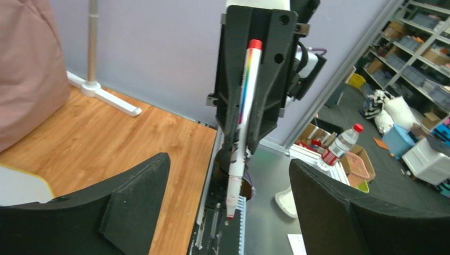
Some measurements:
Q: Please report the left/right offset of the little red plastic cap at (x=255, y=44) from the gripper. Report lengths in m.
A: 0.019 m right
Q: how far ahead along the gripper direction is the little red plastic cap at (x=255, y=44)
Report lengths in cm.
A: 7.4 cm
